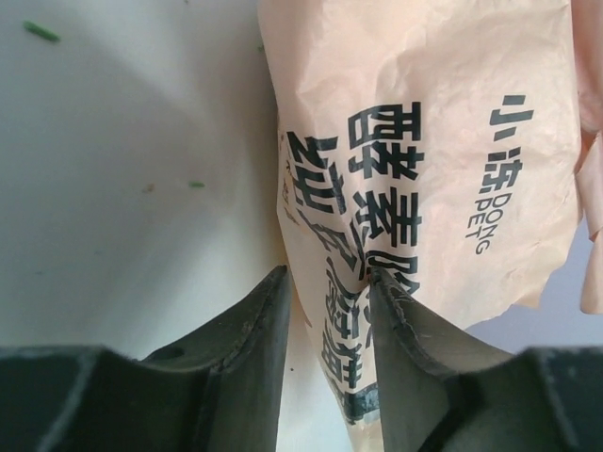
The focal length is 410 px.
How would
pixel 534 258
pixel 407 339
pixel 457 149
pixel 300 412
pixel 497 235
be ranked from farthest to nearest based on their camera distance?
pixel 300 412 > pixel 534 258 > pixel 497 235 > pixel 457 149 > pixel 407 339

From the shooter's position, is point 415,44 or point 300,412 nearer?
point 415,44

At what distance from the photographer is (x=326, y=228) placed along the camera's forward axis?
13.9cm

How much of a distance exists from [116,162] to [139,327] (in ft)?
0.168

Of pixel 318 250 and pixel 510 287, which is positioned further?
pixel 510 287

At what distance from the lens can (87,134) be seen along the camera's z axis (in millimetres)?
108

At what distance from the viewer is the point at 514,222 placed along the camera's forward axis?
0.163 metres

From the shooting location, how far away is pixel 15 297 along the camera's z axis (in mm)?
96

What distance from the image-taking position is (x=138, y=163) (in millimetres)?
125

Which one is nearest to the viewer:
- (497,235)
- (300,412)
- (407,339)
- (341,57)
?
(407,339)

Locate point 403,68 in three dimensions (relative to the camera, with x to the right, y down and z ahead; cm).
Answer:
(3.0, -4.6, 11.5)

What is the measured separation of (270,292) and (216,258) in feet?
0.179

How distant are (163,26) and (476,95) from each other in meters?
0.101

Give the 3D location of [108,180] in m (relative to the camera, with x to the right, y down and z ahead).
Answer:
(-0.053, -0.013, 0.116)

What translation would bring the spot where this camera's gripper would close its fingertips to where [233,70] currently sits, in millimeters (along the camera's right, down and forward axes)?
(-38, -81, 15)

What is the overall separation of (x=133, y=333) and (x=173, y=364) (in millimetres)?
69

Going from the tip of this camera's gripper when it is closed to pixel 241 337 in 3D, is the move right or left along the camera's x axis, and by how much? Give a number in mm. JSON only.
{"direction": "left", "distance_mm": 23}

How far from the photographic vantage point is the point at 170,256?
0.461ft

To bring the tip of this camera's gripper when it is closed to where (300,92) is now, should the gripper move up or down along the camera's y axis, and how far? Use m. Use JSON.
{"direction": "up", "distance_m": 0.054}

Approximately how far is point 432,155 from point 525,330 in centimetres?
74.3

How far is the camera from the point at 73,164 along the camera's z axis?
4.17 inches

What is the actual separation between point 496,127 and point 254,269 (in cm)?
12.0

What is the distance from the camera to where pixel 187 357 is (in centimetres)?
7.2

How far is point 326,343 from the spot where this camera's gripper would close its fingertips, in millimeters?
39

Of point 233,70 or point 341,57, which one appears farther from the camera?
point 233,70

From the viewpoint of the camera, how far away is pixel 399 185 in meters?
0.131

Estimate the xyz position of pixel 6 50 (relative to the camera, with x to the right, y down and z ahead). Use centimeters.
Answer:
(-6.2, -3.7, 9.0)
